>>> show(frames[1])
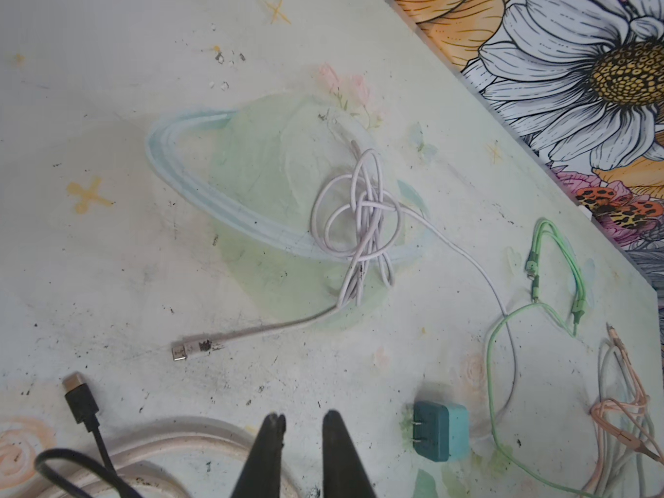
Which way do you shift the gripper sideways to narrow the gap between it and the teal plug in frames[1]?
Right.
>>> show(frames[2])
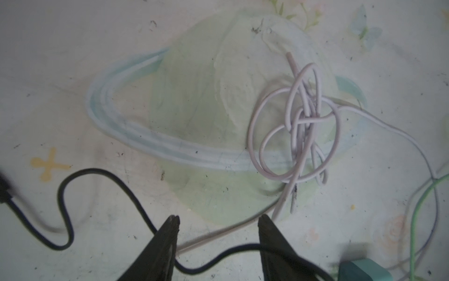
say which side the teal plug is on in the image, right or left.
Right.
